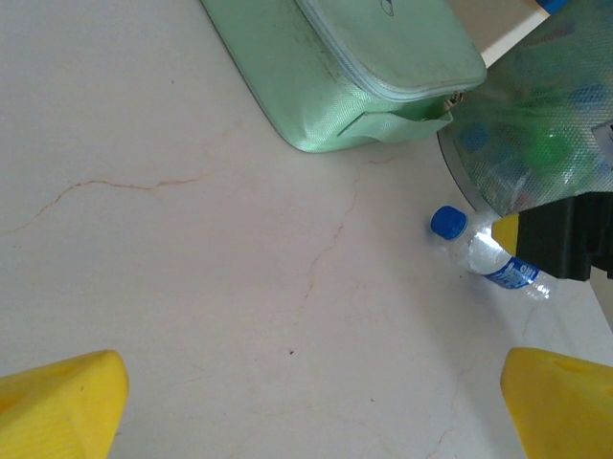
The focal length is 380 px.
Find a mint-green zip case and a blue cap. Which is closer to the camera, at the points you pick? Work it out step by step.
Mint-green zip case: pixel (343, 74), depth ≈ 25.5 cm
Blue cap: pixel (450, 222), depth ≈ 34.8 cm
Comparison: 25.5 < 34.8
Answer: mint-green zip case
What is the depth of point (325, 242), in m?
0.293
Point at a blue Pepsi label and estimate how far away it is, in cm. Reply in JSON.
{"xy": [515, 274], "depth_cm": 35.6}
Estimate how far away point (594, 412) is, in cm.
6.5
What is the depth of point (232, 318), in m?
0.224
